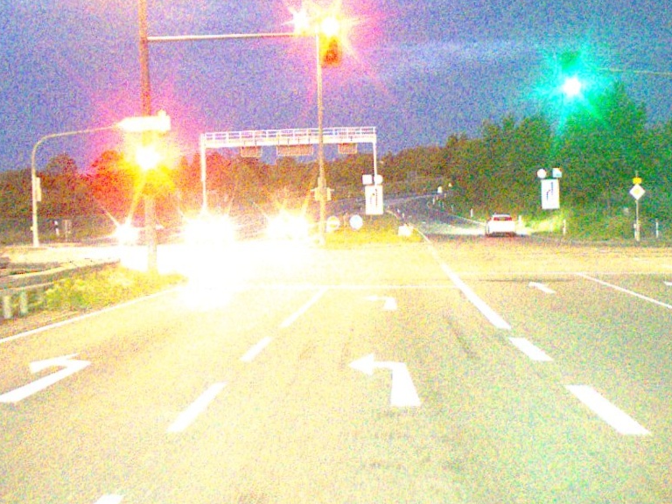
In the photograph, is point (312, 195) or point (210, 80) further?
point (312, 195)

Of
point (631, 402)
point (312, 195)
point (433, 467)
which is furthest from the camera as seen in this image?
point (312, 195)

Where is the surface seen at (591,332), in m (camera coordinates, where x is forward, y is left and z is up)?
(21.26, -3.86, -1.15)

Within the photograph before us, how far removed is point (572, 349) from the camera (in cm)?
1816

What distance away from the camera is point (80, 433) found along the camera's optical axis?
10.7 m

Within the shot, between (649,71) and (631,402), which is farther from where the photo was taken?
(649,71)

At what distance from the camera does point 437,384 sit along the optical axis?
46.4ft

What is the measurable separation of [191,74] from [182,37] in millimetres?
1023

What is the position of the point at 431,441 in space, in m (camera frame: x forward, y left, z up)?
(10.36, -0.71, -1.32)

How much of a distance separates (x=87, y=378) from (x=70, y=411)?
2722 mm

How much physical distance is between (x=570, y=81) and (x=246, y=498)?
38.3 metres

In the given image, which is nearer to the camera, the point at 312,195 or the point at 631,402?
the point at 631,402

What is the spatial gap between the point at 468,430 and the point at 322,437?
3.89 feet

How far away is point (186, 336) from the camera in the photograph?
67.4 ft

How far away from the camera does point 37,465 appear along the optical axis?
30.0 feet

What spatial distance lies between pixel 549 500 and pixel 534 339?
11692 mm

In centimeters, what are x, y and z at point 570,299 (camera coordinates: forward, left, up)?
(2957, -492, -96)

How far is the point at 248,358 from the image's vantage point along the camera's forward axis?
664 inches

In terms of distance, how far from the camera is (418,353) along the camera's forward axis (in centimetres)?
1753

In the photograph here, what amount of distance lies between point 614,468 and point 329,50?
2974cm

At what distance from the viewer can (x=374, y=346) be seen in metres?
18.6

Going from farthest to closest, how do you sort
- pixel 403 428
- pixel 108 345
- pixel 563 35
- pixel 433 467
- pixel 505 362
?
pixel 563 35 > pixel 108 345 > pixel 505 362 > pixel 403 428 > pixel 433 467

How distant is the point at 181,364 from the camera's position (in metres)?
16.2
